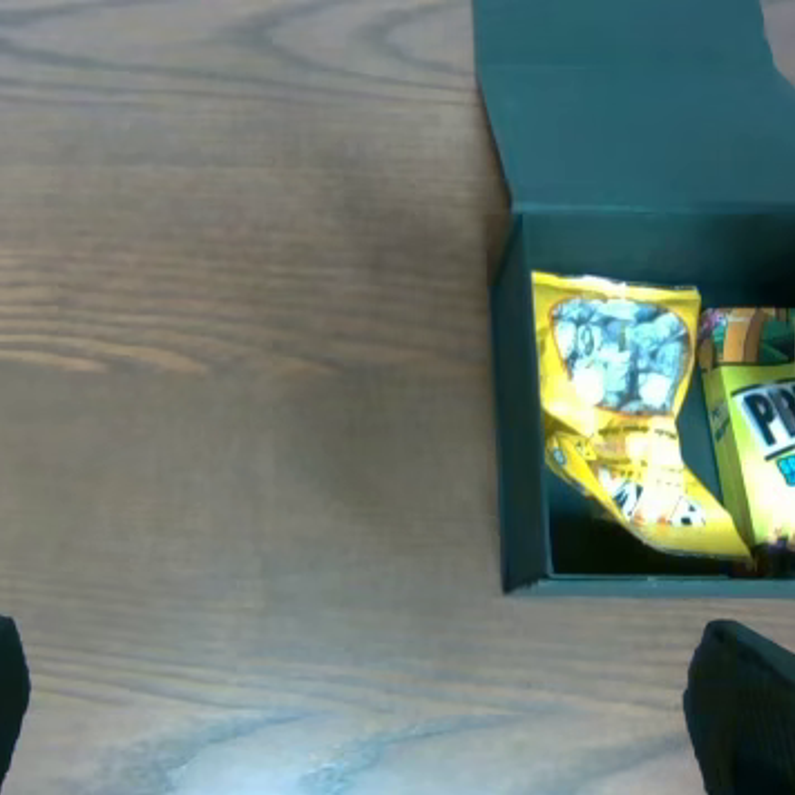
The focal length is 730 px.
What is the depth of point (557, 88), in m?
0.462
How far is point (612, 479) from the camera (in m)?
0.352
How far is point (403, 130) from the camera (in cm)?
47.1
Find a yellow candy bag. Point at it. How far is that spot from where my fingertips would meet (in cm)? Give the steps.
Where the fingertips would meet: at (342, 659), depth ≈ 9.5 cm
Yellow candy bag: at (615, 327), depth ≈ 38.5 cm
Forward = object depth − fingertip depth = 38.5 − 9.5 = 29.0 cm
Right of the fingertips ≈ 14.2 cm
Down from the fingertips ≈ -7.4 cm
Distance = √(forward² + right² + down²) = √(29.0² + 14.2² + (-7.4)²) = 33.1 cm
